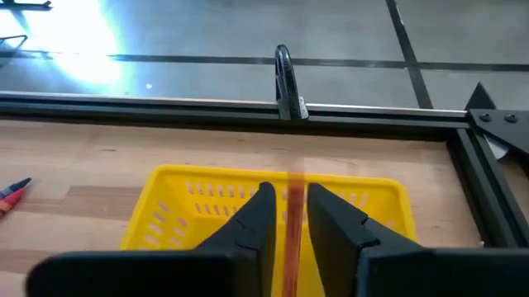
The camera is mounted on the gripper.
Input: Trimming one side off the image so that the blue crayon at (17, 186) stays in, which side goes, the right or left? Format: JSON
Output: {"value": "right"}
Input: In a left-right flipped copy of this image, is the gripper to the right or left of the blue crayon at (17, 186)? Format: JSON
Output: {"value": "left"}
